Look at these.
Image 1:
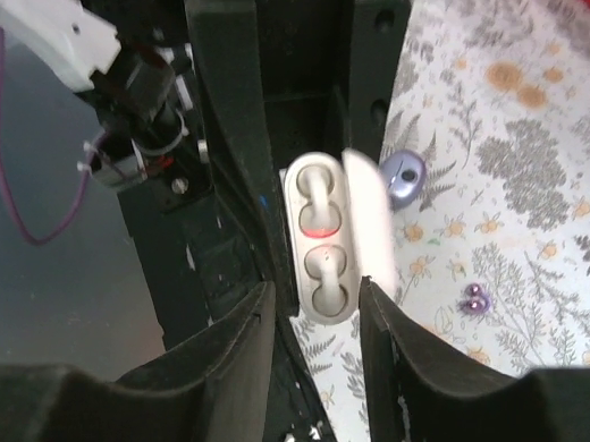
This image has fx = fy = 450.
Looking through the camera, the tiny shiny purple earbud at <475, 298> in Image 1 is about forty-three centimetres away.
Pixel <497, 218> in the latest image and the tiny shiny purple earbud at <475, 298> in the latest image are nine centimetres apart.
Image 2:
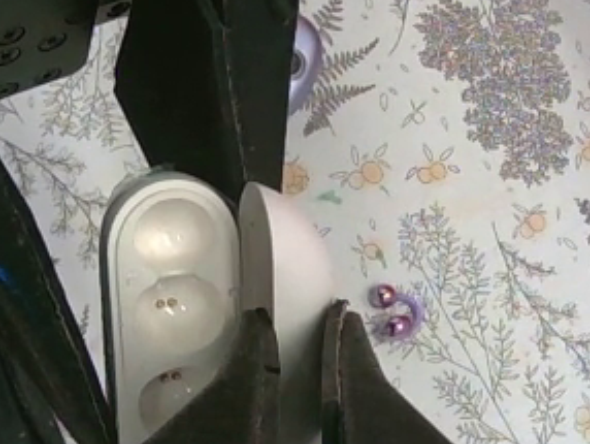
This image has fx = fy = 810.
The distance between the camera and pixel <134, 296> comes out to fifteen centimetres.
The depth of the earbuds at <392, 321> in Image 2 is forty-one centimetres.
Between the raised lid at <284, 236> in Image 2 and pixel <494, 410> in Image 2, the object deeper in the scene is pixel <494, 410> in Image 2.
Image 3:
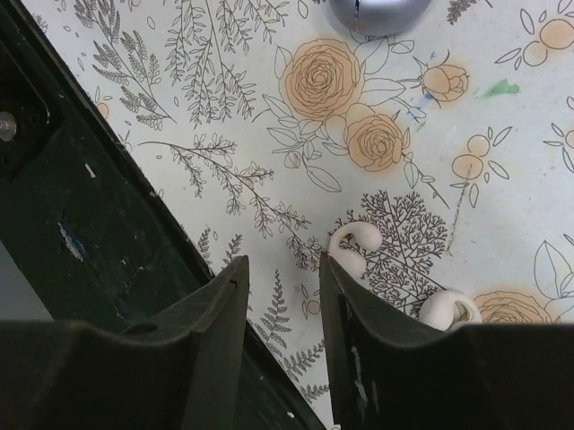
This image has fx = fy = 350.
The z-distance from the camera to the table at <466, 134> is sixteen centimetres.
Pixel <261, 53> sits eighteen centimetres from the camera.
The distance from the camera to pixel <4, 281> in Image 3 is twenty-seven centimetres.
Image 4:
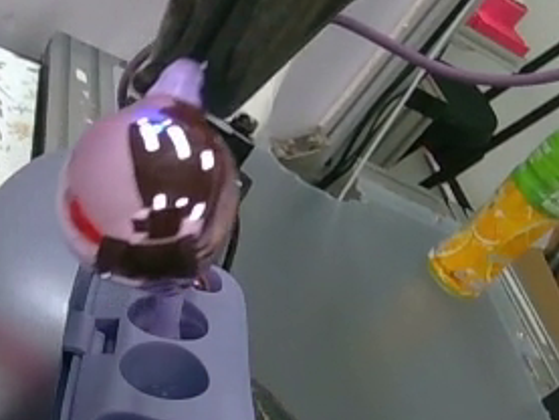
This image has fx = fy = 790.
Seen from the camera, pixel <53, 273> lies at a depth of nine centimetres.
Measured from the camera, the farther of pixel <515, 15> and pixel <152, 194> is pixel <515, 15>.
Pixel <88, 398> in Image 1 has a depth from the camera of four centimetres.
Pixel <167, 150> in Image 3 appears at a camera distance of twenty-one centimetres.
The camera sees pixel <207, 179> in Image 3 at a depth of twenty centimetres.
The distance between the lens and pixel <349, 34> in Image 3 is seventeen centimetres.
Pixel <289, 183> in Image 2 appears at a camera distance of forty-three centimetres.
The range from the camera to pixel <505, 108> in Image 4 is two hundred twenty-six centimetres.
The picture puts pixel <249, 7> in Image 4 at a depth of eight centimetres.
